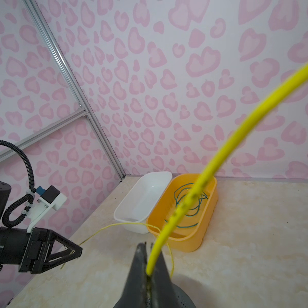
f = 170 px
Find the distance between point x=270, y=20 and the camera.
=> about 39.4 cm
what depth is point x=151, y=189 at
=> about 73.7 cm
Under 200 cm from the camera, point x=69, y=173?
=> yep
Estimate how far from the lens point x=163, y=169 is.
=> about 82.2 cm
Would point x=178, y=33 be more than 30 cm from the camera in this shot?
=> yep
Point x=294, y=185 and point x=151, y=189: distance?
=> about 47.4 cm
